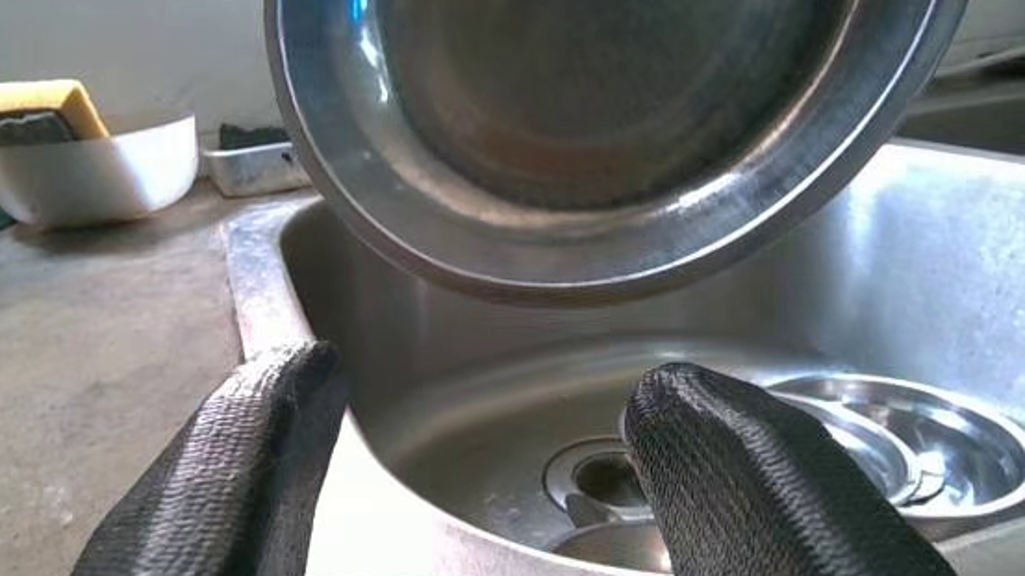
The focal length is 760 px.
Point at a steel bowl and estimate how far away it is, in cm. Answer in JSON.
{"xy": [566, 78], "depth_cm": 23.2}
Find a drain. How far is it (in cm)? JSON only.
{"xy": [594, 471], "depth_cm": 54.4}
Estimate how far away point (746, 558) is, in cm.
7.2
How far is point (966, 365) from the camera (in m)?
0.50
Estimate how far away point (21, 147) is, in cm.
43.2
